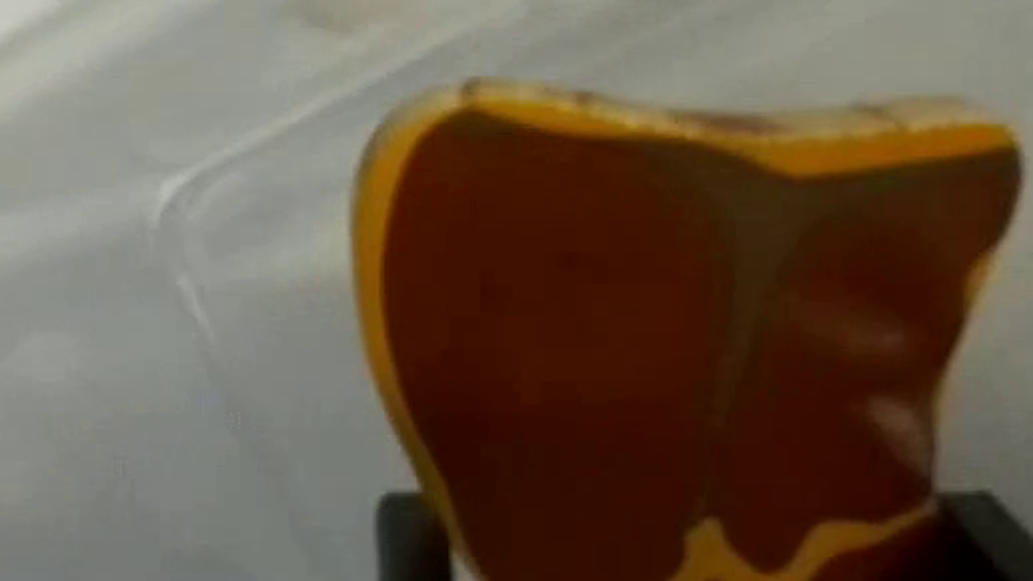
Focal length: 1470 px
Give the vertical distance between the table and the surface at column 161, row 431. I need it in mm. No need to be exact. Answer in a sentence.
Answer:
The surface at column 161, row 431 is 0 mm above the table.
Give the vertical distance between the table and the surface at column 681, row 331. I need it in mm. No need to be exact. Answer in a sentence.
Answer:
Measured up from the table, the surface at column 681, row 331 is at 75 mm.
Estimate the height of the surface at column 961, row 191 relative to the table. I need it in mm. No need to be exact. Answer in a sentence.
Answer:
Measured up from the table, the surface at column 961, row 191 is at 65 mm.
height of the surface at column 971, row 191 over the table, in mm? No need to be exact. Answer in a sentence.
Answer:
The surface at column 971, row 191 is 65 mm above the table.
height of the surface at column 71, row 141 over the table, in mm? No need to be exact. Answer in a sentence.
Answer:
The surface at column 71, row 141 is 0 mm above the table.
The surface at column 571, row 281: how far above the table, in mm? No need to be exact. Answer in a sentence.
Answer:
Relative to the table, the height of the surface at column 571, row 281 is 81 mm.
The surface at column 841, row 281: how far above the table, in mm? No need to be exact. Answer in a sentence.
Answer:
Relative to the table, the height of the surface at column 841, row 281 is 70 mm.
